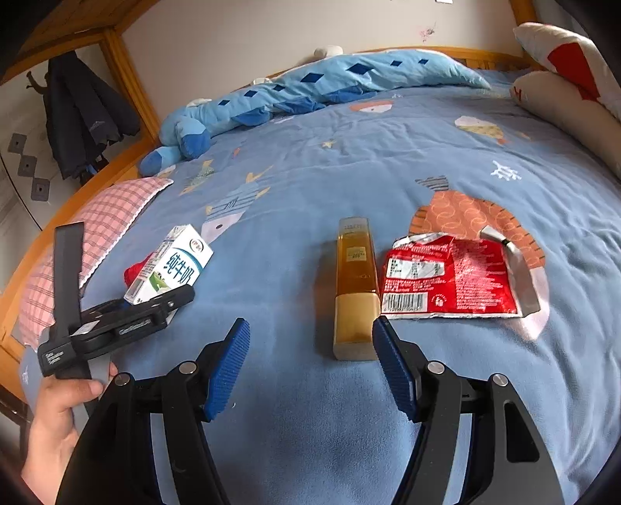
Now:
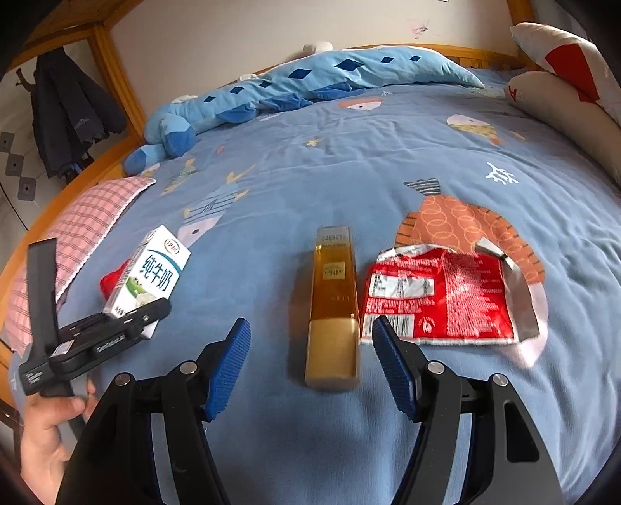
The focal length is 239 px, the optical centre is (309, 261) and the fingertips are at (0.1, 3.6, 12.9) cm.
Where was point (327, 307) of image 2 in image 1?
[352, 284]
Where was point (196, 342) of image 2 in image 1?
[217, 331]
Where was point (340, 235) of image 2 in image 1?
[360, 224]
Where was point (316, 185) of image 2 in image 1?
[333, 183]
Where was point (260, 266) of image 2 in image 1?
[283, 256]
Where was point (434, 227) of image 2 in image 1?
[444, 218]
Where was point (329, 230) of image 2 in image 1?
[350, 221]
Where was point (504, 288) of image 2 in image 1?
[507, 270]
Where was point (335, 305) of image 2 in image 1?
[359, 282]
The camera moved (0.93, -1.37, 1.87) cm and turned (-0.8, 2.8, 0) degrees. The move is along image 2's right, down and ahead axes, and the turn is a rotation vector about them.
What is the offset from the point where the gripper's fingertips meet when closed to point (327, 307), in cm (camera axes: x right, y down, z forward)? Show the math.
In image 1: (352, 284)
Lens distortion: small
With the camera's turn undone = (352, 284) rotated by (0.8, -2.8, 0) degrees = (340, 280)
Disparity in y = 280 - 307 = -27 px
Pixels from centre = 280 - 261 = 19 px
Depth = (focal length × move down - pixels from centre × move ahead) / disparity = (239 × (-1.37) - 19 × 1.87) / (-27) = (-327.43 - 35.53) / (-27) = -362.96 / (-27) = 13.4 cm
Right of the camera = (x - centre x) × depth / focal length = (327 - 309) × 13.4 / 239 = 1.0 cm
Down from the camera = (y - centre y) × depth / focal length = (307 - 261) × 13.4 / 239 = 2.6 cm
From the fingertips = (right, down, depth) - fingertips = (1.0, 2.6, 13.4) - (0.1, 3.6, 12.9) = (0.9, -1.0, 0.5) cm
Between the fingers? maybe
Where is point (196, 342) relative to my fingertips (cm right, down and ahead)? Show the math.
In image 1: (217, 331)
Lens distortion: too large to triangulate
Estimated depth ≈ 17.6 cm
Right of the camera ≈ -9.4 cm
Down from the camera ≈ 6.8 cm
From the fingertips = (right, down, depth) - fingertips = (-9.4, 6.8, 17.6) - (0.1, 3.6, 12.9) = (-9.5, 3.2, 4.7) cm
Between the fingers? no
